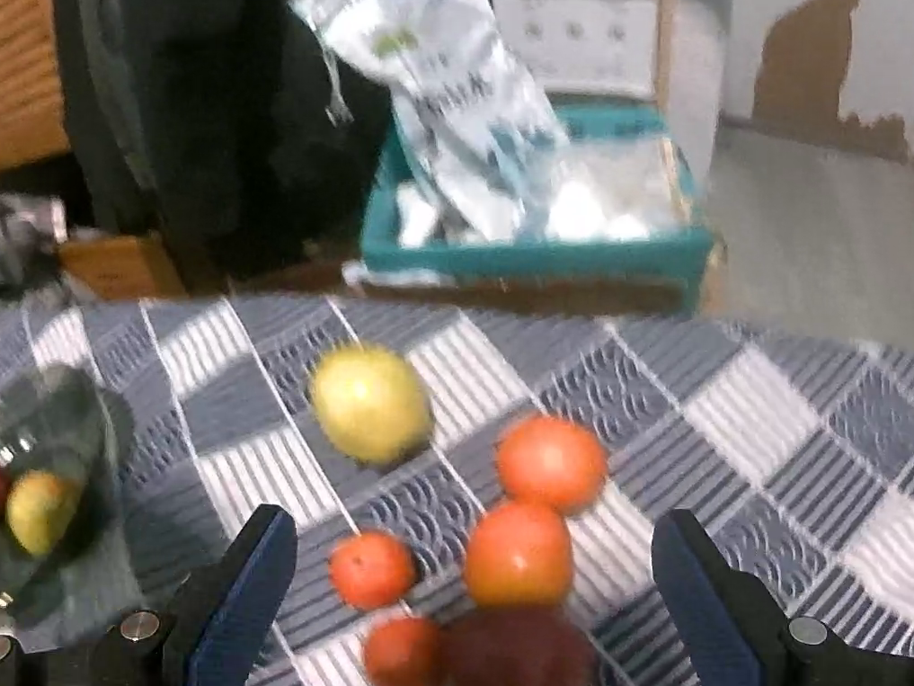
Q: If you faced the camera, which of your ears, right or left, would be nearer to the yellow-green fruit at column 38, row 511?
A: Right
Q: If objects are stored in an array ordered by image column, with index 0 at the left, which gets index 0: the dark red apple or the yellow pear?
A: The yellow pear
Q: If a divider were set up midway between the yellow-green fruit at column 38, row 511 and the yellow pear, which compartment would the yellow-green fruit at column 38, row 511 end up in, from the camera's view: left or right?
A: Left
Q: For an observer way out past the yellow pear and the dark red apple, facing the camera, which would be the foreground object, the yellow pear or the dark red apple?
A: The yellow pear
Q: When rendering a z-buffer whose values increase with distance from the camera, which has the smaller value, the dark red apple or the yellow pear?
A: The dark red apple
